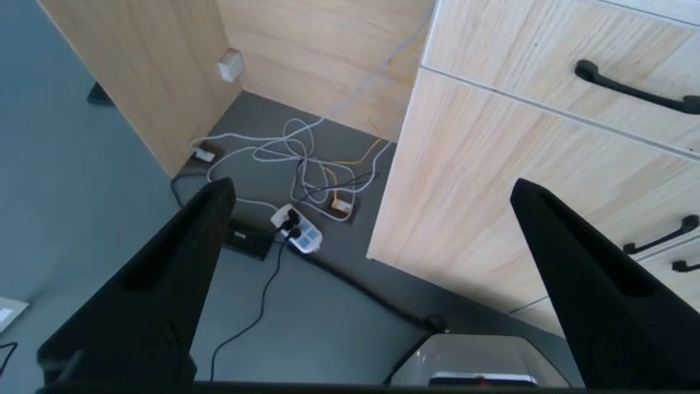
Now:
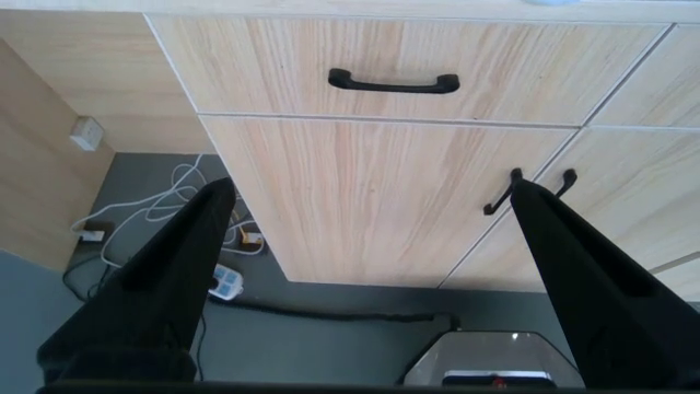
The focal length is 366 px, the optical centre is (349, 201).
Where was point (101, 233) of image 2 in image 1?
[211, 155]
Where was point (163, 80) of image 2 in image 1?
[320, 36]
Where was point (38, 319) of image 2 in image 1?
[143, 211]
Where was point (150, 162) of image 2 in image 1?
[270, 108]
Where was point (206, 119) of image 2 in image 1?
[424, 74]
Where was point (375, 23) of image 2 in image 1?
[666, 25]
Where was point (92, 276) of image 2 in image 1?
[194, 190]
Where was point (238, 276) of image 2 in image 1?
[320, 235]
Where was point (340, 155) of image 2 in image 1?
[521, 146]
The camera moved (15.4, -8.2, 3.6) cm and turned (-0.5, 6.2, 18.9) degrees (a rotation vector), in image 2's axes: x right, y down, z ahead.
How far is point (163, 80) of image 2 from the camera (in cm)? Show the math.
In image 1: (320, 36)
Lens distortion: small
Corrected for the turn = (320, 36) rotated by (0.5, -6.2, -18.9) degrees = (226, 54)
Disparity in x = 226 - 163 = 63 px
Pixels from centre = 226 - 349 = -123 px
Depth = (focal length * move right - pixels from centre * move ahead) / disparity = (366 * 15.4 - (-123) * 3.6) / 63 = (5636.4 - (-442.8)) / 63 = 6079.2 / 63 = 96.5 cm
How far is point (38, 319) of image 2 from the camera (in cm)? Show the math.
In image 1: (143, 211)
Lens distortion: small
Corrected for the turn = (143, 211) rotated by (0.5, -6.2, -18.9) degrees = (103, 286)
Disparity in x = 103 - 38 = 65 px
Pixels from centre = 103 - 349 = -246 px
Depth = (focal length * move right - pixels from centre * move ahead) / disparity = (366 * 15.4 - (-246) * 3.6) / 65 = (5636.4 - (-885.6)) / 65 = 6522 / 65 = 100.3 cm
